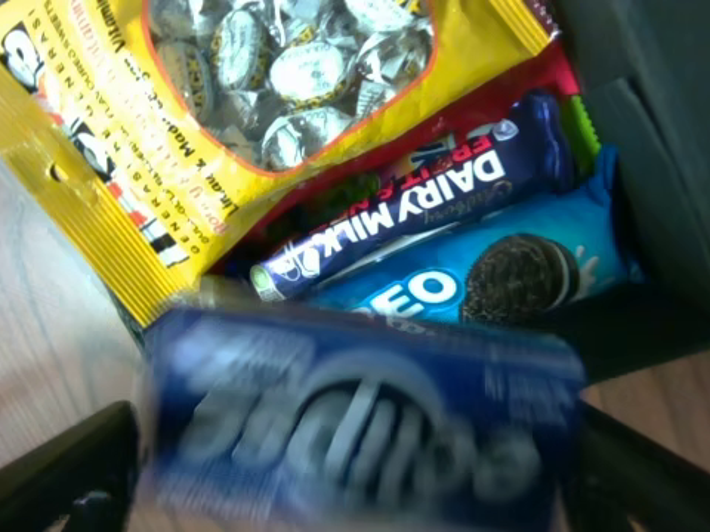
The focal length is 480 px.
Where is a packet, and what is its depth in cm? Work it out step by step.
Pixel: (348, 421)
Edges: (152, 411), (573, 428)
Apparent size = √((573 - 152)² + (428 - 411)²) = 421 px
True size ≈ 6.8 cm
Depth = focal length × true size / apparent size = 480 × 6.8 / 421 = 7.8 cm
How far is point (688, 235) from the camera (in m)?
0.130
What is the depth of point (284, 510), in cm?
7.6
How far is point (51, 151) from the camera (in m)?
0.160
